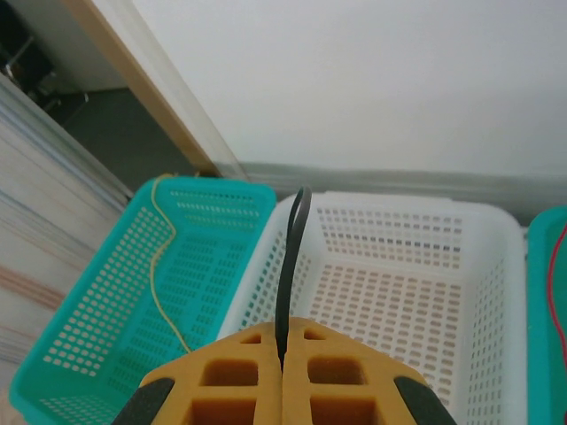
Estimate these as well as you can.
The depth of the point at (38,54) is 3208 mm.
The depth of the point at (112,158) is 2605 mm.
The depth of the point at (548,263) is 294 mm.
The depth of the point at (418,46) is 340 mm.
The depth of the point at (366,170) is 531 mm.
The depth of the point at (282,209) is 438 mm.
